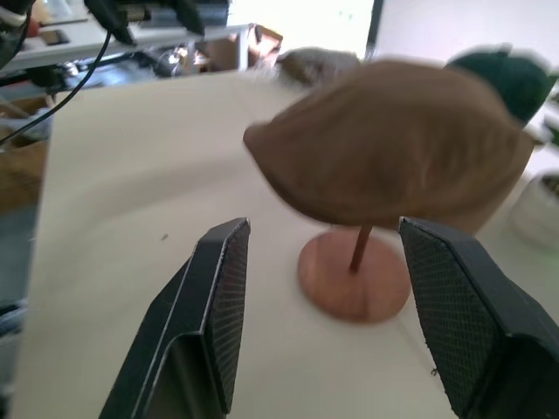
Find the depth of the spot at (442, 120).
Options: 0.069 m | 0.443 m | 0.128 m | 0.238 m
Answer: 0.238 m
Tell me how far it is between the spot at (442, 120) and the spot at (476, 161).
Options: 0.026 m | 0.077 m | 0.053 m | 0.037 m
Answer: 0.037 m
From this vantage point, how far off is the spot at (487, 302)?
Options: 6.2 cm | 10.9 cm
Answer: 6.2 cm
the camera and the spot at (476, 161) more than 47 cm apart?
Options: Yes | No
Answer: No
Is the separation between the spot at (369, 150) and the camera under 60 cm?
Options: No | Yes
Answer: Yes
